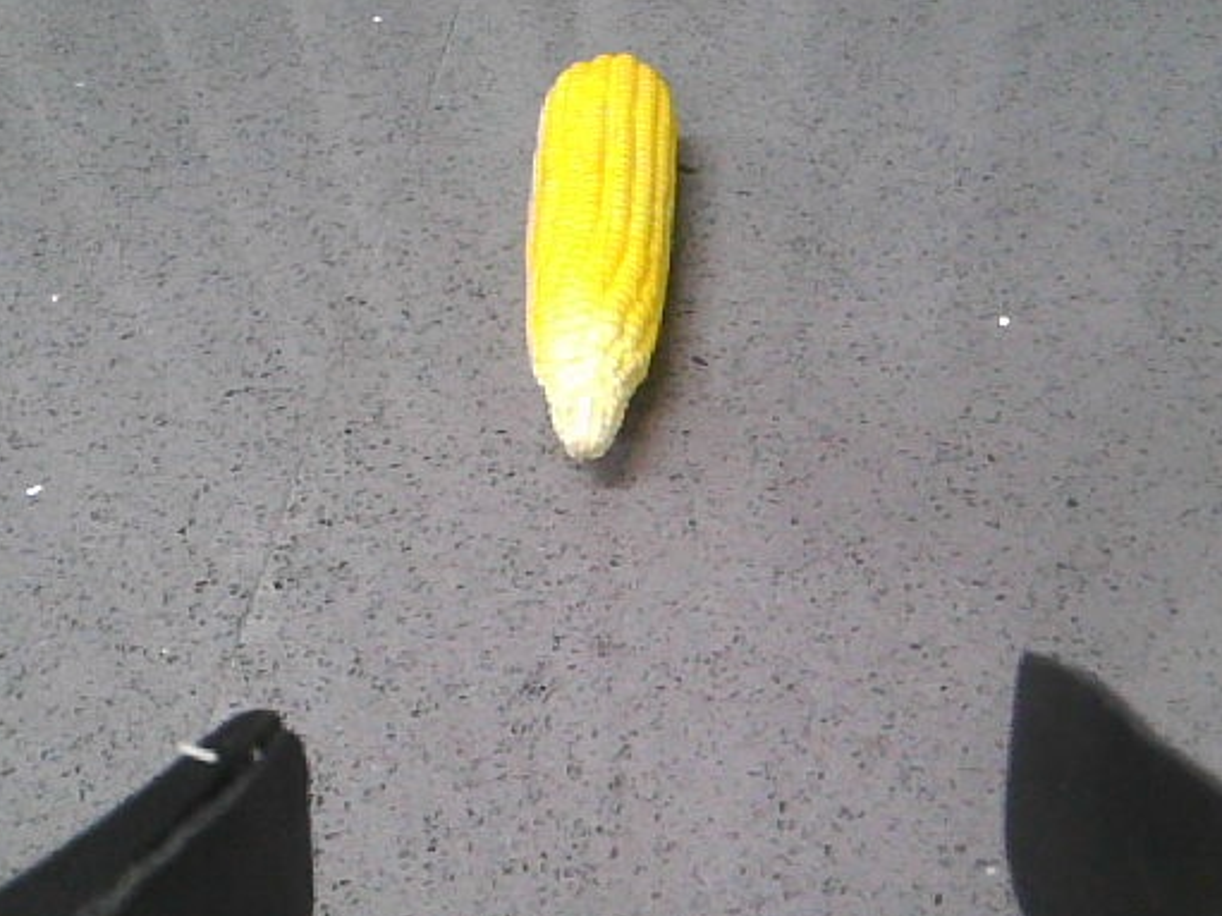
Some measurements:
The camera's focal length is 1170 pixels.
Could you tell me whether the corn would fit into a gap 2 centimetres wide? Reply YES or NO.
Answer: NO
